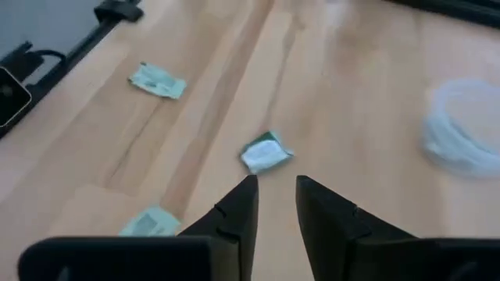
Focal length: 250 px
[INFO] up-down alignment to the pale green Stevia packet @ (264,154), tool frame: down by 0.043m
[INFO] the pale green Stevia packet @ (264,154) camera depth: 0.247m
